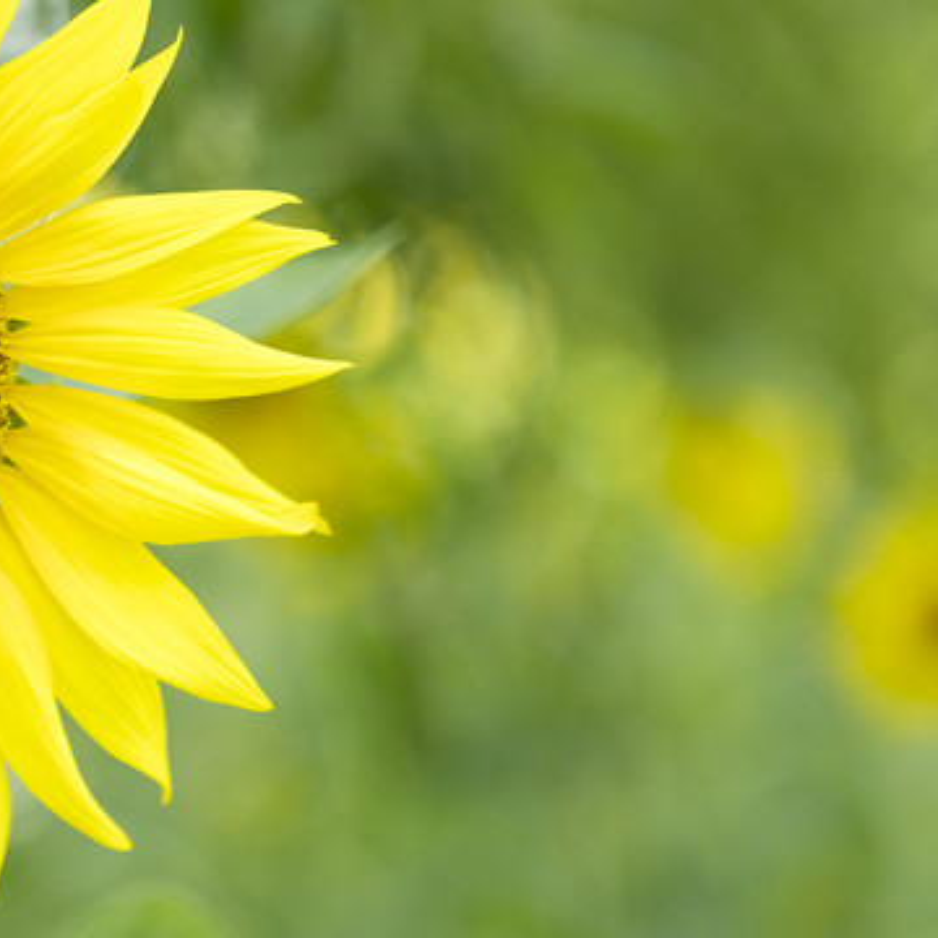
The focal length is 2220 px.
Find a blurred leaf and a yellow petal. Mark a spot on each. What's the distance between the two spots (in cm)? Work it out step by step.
Blurred leaf: pixel (298, 287), depth ≈ 38.5 cm
Yellow petal: pixel (11, 676), depth ≈ 38.0 cm
Offset in the image plane ≈ 8.3 cm
Depth offset = 38.5 − 38.0 = 0.5 cm
Total distance = √(offset in the image plane² + depth offset²) = √(8.3² + 0.5²) = 8.3 cm
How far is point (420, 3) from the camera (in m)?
0.594
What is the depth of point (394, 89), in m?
0.591
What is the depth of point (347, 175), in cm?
57.7
